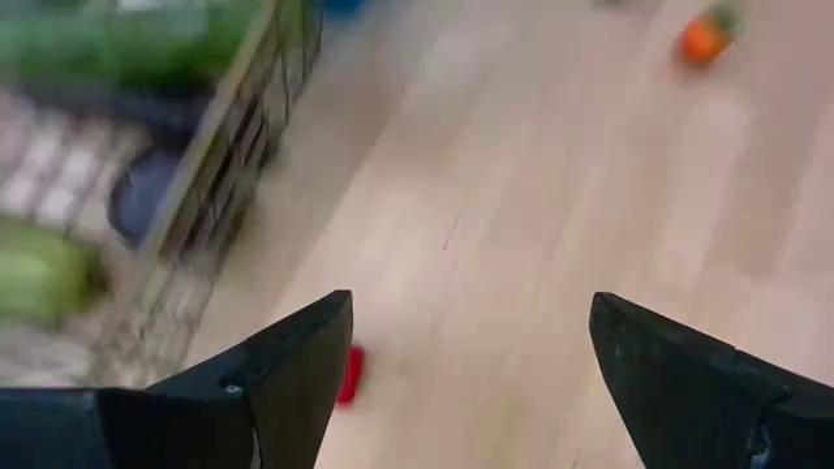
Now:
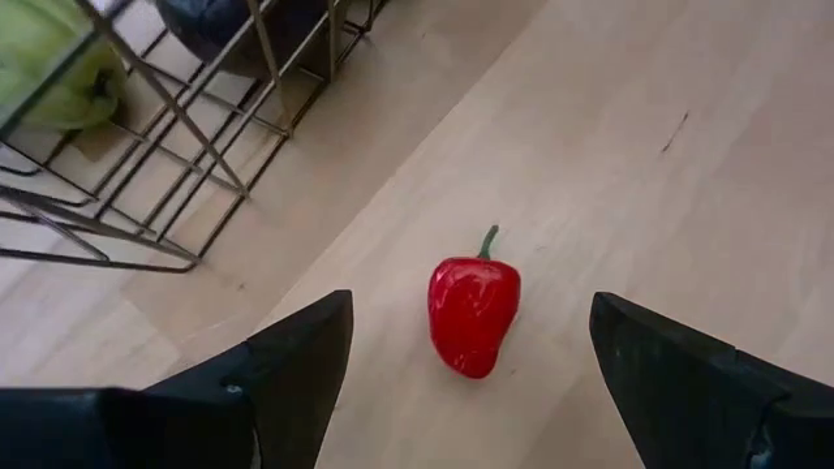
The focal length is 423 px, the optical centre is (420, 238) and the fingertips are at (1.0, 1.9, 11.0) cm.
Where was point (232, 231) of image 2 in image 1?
[193, 352]
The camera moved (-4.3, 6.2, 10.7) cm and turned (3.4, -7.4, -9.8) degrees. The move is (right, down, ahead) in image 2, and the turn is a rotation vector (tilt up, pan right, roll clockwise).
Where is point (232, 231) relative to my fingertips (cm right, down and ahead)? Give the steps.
Same point in image 1: (193, 352)
Lens distortion: small
Without the rotation = (193, 352) rotated by (-3.4, 7.4, 9.8) degrees = (239, 337)
Parallax in y = 337 − 231 = 106 px
Pixels from centre = 337 − 238 = 99 px
Depth = (focal length × move down − pixels from centre × move ahead) / parallax = (423 × 6.2 − 99 × 10.7) / 106 = (2622.6 − 1059.3) / 106 = 1563.3 / 106 = 14.7 cm
Right of the camera = (x − centre x) × depth / focal length = (232 − 420) × 14.7 / 423 = -6.5 cm
Down from the camera = (y − centre y) × depth / focal length = (231 − 238) × 14.7 / 423 = -0.2 cm
Offset = (right, down, depth) − fingertips = (-6.5, -0.2, 14.7) − (1.0, 1.9, 11.0) = (-7.5, -2.1, 3.7) cm
Between the fingers? no
